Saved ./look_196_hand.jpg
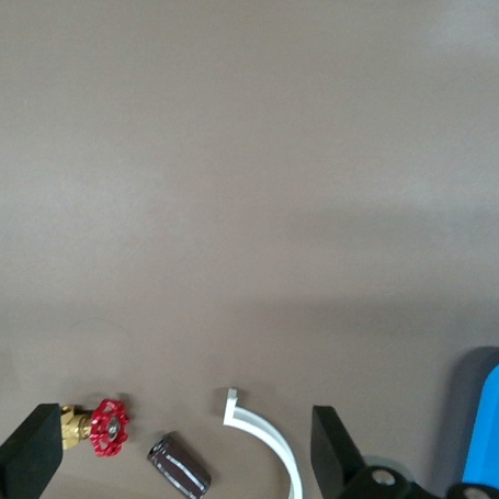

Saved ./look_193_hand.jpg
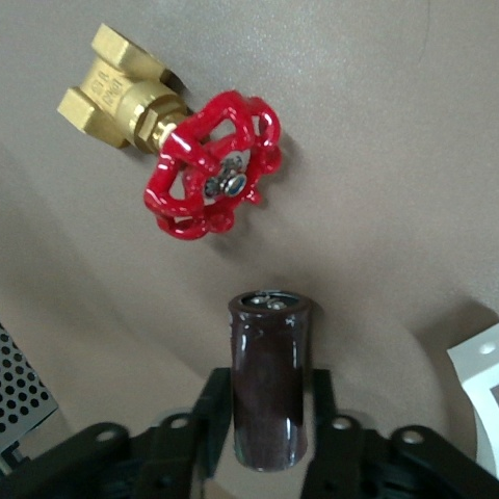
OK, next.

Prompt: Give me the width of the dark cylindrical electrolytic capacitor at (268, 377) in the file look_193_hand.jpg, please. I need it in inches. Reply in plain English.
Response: Looks like 1.1 inches.

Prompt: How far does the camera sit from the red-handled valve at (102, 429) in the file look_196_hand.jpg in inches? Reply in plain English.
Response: 14.9 inches, roughly.

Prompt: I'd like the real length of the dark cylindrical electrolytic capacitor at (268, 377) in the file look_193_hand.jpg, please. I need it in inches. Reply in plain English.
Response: close to 2.6 inches

